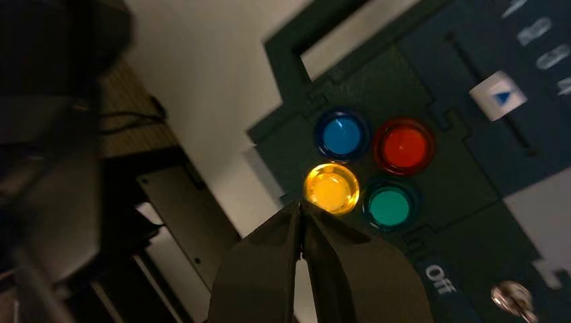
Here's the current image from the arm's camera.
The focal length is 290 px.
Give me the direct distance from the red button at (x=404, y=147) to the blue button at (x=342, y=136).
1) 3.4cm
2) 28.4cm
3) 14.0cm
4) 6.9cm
1
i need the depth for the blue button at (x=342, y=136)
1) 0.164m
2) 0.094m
1
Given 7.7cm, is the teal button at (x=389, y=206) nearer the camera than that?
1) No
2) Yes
1
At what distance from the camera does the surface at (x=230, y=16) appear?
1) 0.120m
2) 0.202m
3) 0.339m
2
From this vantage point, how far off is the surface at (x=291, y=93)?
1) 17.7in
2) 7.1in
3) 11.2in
2
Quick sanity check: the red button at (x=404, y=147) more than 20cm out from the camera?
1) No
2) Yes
1
